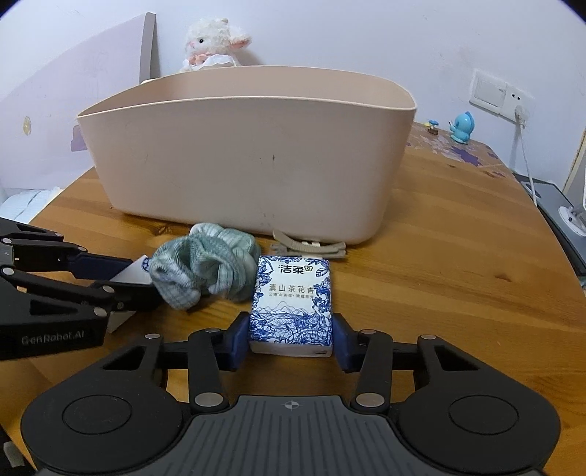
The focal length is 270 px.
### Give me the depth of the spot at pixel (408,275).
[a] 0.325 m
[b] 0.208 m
b

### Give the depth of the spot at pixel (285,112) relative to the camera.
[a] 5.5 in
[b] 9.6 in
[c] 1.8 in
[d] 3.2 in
a

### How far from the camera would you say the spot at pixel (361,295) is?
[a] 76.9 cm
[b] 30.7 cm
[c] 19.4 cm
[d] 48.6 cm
c

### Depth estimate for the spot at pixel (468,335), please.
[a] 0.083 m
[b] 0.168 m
b

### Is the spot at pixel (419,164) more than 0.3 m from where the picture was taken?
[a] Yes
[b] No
a

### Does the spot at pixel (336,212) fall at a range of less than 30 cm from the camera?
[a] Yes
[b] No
a

